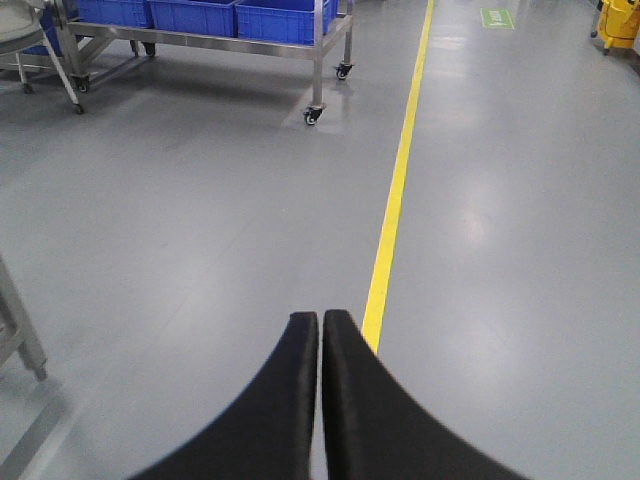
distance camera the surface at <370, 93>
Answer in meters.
That's 3.03 m.
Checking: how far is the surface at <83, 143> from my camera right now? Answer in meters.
Estimated at 2.40 m.
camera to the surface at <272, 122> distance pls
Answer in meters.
The depth is 2.65 m.
